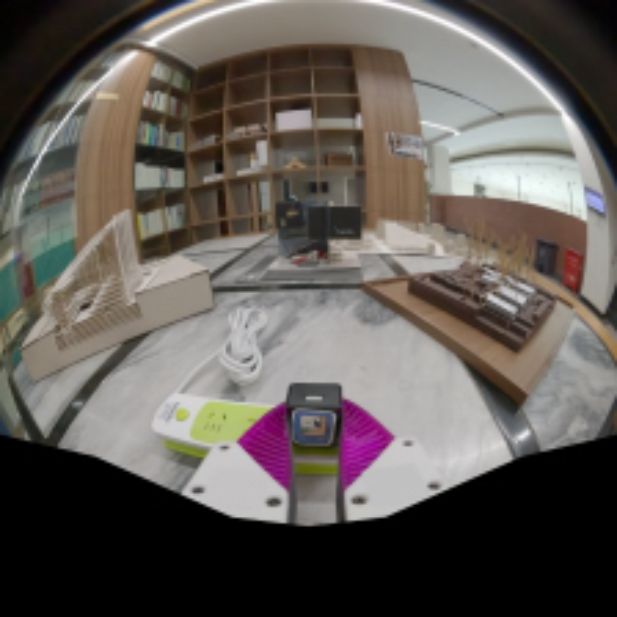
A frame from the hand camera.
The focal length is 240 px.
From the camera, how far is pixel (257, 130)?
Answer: roughly 226.0 centimeters
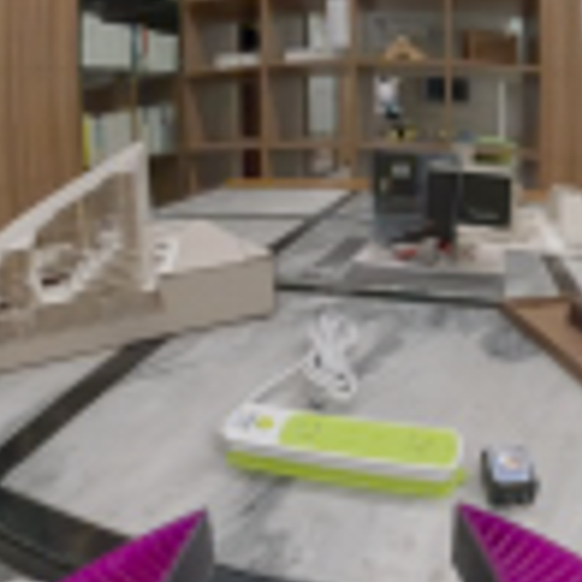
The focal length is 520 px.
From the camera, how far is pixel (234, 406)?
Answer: roughly 52.2 centimeters
